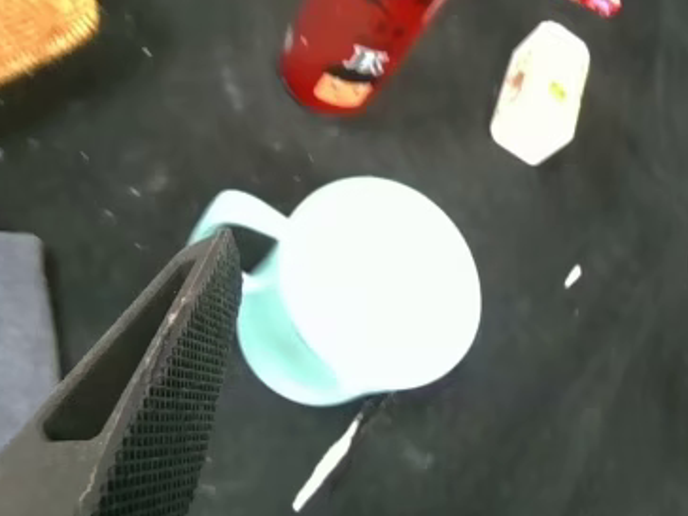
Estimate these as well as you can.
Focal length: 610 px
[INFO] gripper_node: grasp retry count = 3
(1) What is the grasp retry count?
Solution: 3 retries
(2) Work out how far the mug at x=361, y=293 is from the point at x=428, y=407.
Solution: approximately 0.124 meters
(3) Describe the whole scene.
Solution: A light blue mug with a white-looking top sits on a dark, marked surface, with a dark textured gripper finger near its handle. Above it are a red item with a cartoon-like face and a pale elongated six-sided object. Part of an orange woven-looking item and a grey item show at the left edge.
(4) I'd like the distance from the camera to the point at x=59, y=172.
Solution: approximately 0.284 meters
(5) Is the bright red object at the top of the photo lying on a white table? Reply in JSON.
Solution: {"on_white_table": false, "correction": "The red object is on a dark surface, not a white table."}
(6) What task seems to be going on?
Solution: A gripper seems to be reaching for the handle of a mug.
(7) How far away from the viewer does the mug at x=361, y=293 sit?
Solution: approximately 0.216 meters
